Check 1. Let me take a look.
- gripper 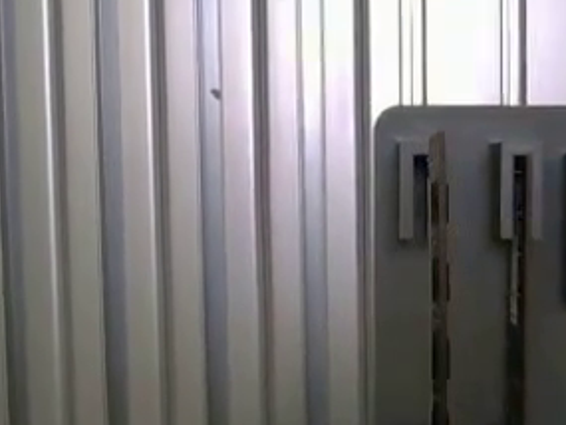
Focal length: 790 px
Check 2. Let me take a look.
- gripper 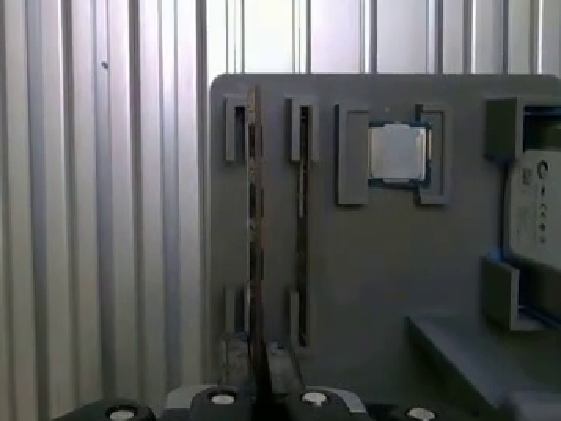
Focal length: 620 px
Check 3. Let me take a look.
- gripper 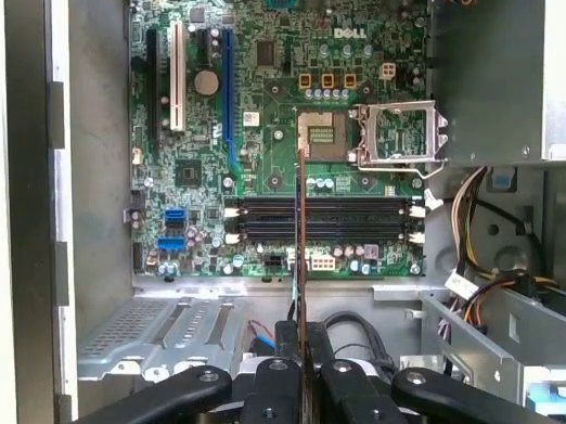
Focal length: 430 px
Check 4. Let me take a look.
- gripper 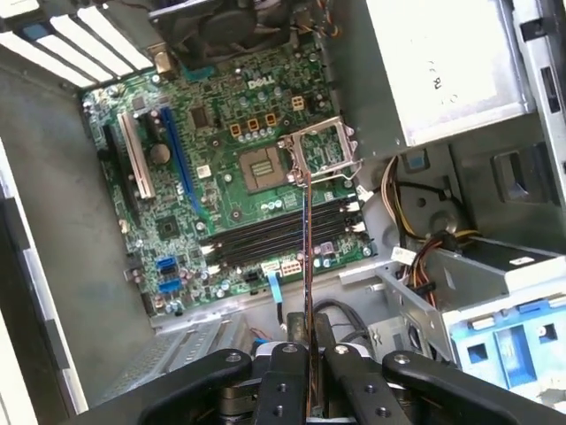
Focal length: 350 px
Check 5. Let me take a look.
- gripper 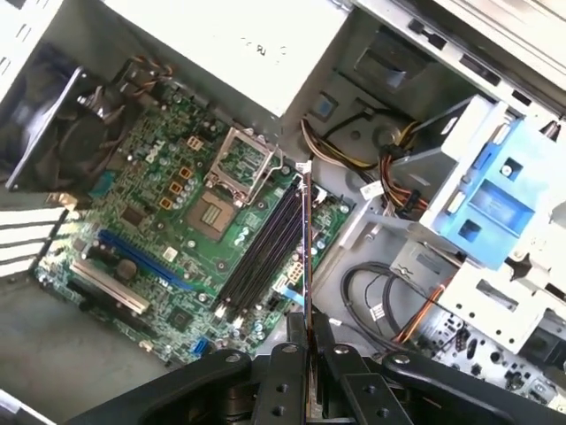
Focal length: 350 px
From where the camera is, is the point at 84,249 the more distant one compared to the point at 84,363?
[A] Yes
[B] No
A
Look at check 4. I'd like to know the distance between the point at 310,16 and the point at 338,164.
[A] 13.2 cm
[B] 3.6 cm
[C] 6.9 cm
A
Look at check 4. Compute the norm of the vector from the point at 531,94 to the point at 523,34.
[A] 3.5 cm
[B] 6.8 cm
A
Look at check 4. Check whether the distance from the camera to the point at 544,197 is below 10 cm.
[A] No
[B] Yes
A
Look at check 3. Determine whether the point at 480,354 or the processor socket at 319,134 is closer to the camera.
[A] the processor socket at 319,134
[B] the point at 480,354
B
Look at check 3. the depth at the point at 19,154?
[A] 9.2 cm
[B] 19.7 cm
B
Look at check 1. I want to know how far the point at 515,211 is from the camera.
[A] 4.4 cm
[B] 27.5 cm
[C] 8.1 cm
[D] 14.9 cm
B
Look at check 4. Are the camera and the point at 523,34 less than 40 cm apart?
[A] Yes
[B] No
A
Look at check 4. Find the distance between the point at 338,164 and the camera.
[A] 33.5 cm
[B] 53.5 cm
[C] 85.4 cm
A
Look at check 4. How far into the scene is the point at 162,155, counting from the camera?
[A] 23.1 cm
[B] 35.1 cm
B
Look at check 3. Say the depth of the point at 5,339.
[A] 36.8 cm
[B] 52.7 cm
A
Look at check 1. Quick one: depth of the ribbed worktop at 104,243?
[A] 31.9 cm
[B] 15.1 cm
A
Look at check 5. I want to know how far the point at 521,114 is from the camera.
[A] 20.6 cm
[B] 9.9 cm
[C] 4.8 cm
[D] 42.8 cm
A
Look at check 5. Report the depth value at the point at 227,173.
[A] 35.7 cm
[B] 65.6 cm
A
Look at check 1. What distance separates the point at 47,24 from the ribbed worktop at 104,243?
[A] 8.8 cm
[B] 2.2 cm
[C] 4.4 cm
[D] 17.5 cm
A
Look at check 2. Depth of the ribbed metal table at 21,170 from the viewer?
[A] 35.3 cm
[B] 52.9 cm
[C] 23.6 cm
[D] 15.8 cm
A
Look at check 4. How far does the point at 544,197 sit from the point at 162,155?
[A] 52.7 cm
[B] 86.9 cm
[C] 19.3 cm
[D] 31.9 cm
D
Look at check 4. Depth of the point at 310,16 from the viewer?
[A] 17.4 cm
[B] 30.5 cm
B
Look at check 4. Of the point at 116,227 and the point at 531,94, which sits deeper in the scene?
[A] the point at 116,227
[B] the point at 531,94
A
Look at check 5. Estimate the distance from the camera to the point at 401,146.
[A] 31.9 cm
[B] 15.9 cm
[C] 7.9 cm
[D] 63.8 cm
A
